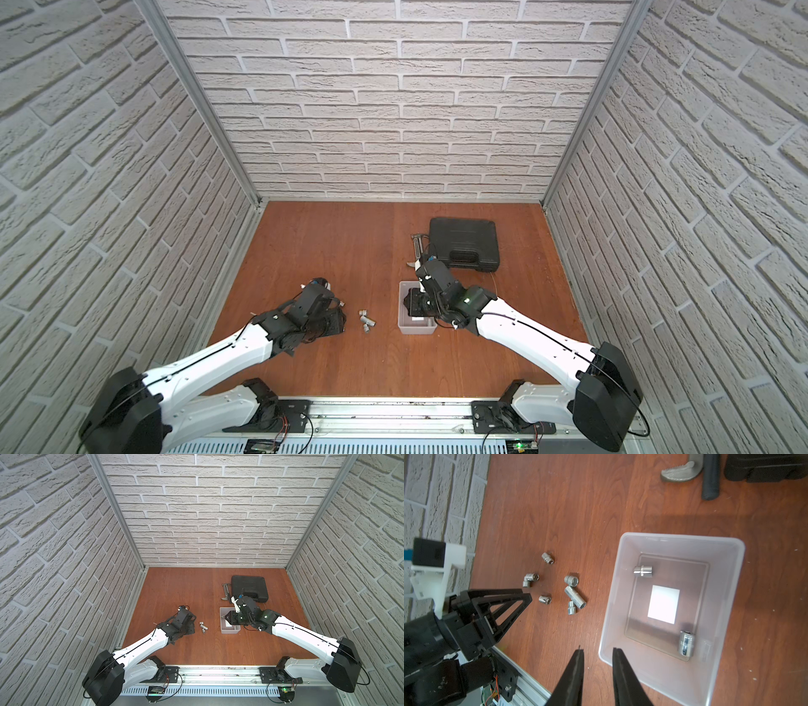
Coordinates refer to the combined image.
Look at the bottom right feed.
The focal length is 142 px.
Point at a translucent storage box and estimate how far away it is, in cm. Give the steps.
Position in the image: (727, 545)
Endpoints: (653, 689), (684, 535)
Apparent size = √((684 - 653)² + (689 - 535)²) = 157 px
Real size ≈ 14.5 cm
Distance from the camera = focal length × real size / apparent size = 142 × 14.5 / 157 = 13.1 cm
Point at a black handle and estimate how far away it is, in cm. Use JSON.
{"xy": [711, 480], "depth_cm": 18.0}
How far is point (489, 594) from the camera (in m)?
0.235
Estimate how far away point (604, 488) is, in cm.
26.8
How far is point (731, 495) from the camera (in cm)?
17.9
